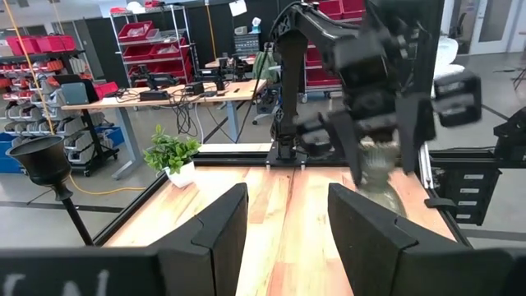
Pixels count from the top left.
left shift needed to align gripper with the tall black holder at (39, 153)?
yes
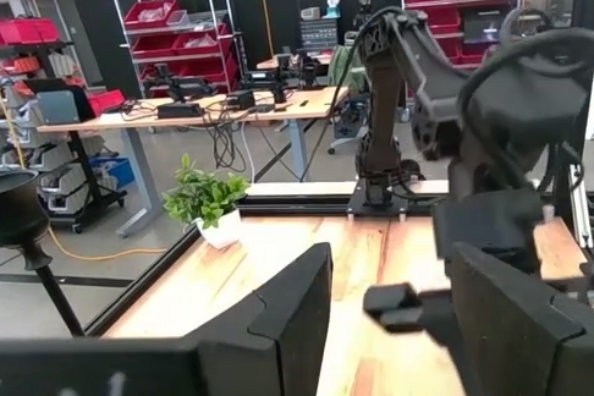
left shift needed to align gripper with the tall black holder at (3, 204)?
yes
